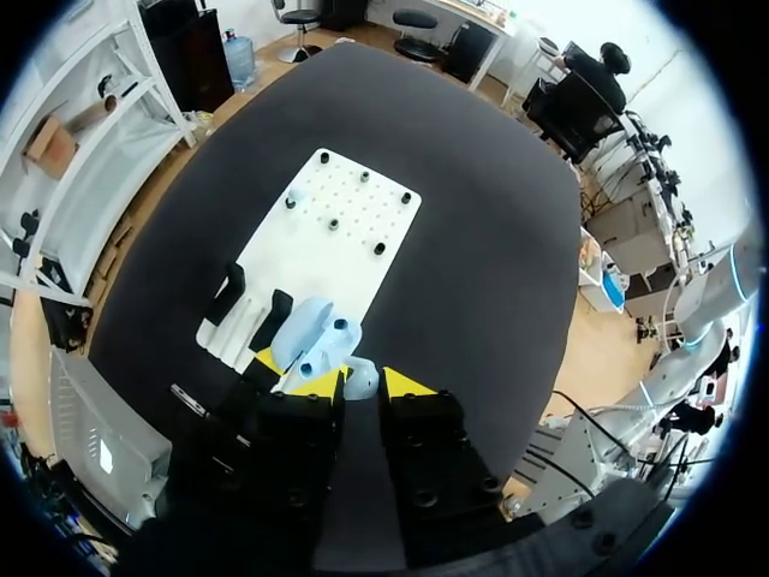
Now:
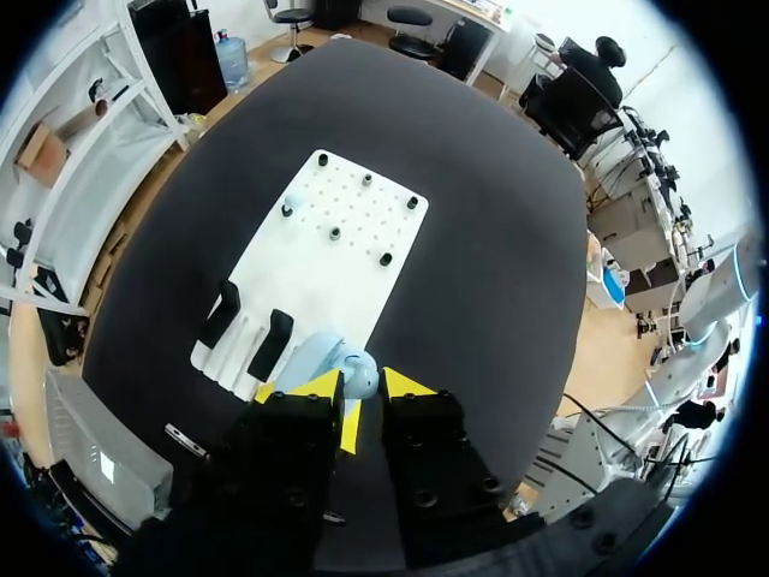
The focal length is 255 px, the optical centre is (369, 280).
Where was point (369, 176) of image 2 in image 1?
[366, 173]
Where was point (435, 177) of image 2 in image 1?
[432, 176]
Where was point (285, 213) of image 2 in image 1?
[288, 205]
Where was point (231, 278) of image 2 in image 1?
[238, 260]
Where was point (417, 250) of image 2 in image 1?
[410, 242]
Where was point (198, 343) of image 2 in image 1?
[205, 321]
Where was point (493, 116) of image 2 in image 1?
[492, 119]
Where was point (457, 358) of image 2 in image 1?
[445, 344]
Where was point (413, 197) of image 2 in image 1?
[407, 193]
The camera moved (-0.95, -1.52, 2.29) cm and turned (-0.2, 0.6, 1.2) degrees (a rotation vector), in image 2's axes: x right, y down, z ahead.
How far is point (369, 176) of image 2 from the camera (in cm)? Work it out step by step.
Match in image 1: (366, 173)
Lens distortion: small
Corrected for the turn = (366, 173) rotated by (0.2, -0.6, -1.2) degrees = (361, 172)
Parallax in x = 361 - 369 = -8 px, too small to triangulate
Estimated depth ≈ 28.2 cm
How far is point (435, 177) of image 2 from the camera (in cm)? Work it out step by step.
Match in image 1: (432, 176)
Lens distortion: too large to triangulate
Estimated depth ≈ 31.7 cm
